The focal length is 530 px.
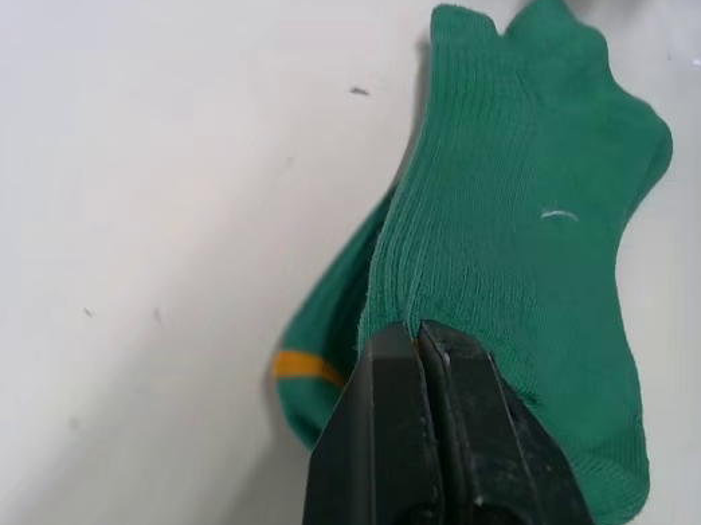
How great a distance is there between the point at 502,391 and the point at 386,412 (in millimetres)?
17

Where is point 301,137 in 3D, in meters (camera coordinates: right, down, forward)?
(-0.017, -0.044, 0.188)

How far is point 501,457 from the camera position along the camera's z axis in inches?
2.36

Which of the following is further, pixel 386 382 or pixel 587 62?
pixel 587 62

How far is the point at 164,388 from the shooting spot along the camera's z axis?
0.134m

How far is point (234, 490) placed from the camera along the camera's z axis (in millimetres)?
123

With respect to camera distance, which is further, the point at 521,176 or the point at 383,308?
the point at 521,176

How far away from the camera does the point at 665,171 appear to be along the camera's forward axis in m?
0.202

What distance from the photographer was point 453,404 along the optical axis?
0.066 meters

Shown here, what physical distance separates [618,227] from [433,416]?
13.1 centimetres

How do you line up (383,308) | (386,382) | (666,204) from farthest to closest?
(666,204)
(383,308)
(386,382)

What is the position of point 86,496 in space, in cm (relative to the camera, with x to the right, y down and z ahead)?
(-6.0, 5.3, 11.9)

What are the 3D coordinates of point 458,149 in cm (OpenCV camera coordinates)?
(3.3, -3.4, 16.3)

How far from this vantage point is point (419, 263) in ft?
0.412

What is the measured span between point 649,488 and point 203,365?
0.124 meters

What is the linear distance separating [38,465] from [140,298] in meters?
0.047

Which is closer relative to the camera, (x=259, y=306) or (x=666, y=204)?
(x=259, y=306)

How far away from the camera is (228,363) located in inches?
5.48

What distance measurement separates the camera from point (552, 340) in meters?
0.135

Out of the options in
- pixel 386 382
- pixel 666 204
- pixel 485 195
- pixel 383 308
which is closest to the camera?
pixel 386 382

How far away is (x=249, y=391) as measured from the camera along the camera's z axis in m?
0.135

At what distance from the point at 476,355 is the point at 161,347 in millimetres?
94

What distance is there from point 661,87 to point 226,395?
0.252 m
